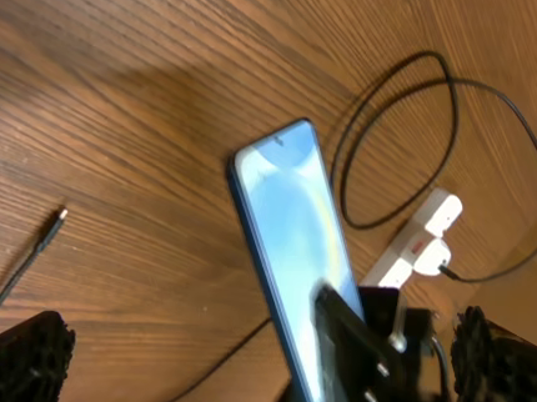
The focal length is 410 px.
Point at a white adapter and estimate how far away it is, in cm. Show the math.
Position in the image: (418, 252)
Edge pixels: (399, 232), (442, 265)
Apparent size = √((442 - 399)² + (265 - 232)²) = 54 px
Physical size ≈ 6.5 cm
Depth = focal length · physical size / apparent size = 410 · 6.5 / 54 = 49.4 cm
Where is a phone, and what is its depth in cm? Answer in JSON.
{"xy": [276, 167], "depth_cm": 19.1}
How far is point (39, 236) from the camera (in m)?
0.283
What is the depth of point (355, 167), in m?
0.425
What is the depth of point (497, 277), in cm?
79.5
